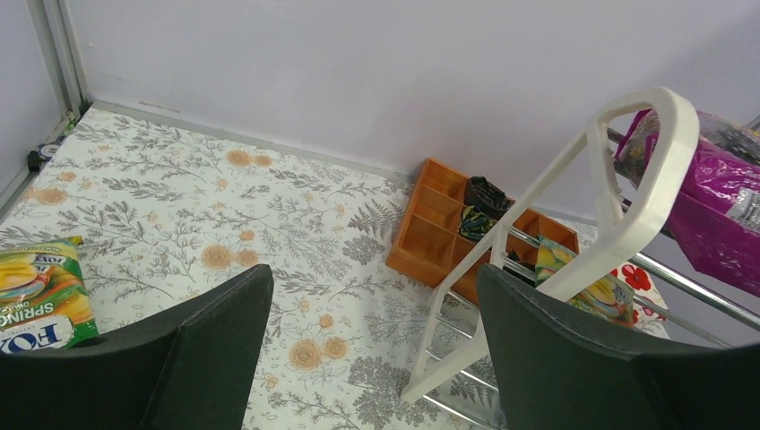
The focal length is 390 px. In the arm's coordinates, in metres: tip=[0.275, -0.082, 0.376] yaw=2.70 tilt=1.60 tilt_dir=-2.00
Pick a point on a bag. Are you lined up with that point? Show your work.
Bag: at (46, 311)
Where the gripper would land if lowered straight down: below the image
Error right in the image ≈ -0.241 m
Error up in the image ≈ 0.105 m
Image right, in the arm's axes = (cos(yaw), sin(yaw)) = (cos(2.70), sin(2.70)) = (-0.904, 0.427)
Image up, in the arm's axes = (-sin(yaw), cos(yaw)) = (-0.427, -0.904)
Move = error right × image right + error up × image up = -0.241 × (-0.904, 0.427) + 0.105 × (-0.427, -0.904) = (0.173, -0.198) m
New position = tip + move = (0.275, -0.082) + (0.173, -0.198) = (0.448, -0.280) m
Distance to move = √(0.173² + (-0.198)²) = 0.263 m
Lined up (within 0.02 m)? 0.263 ≥ 0.02, so no
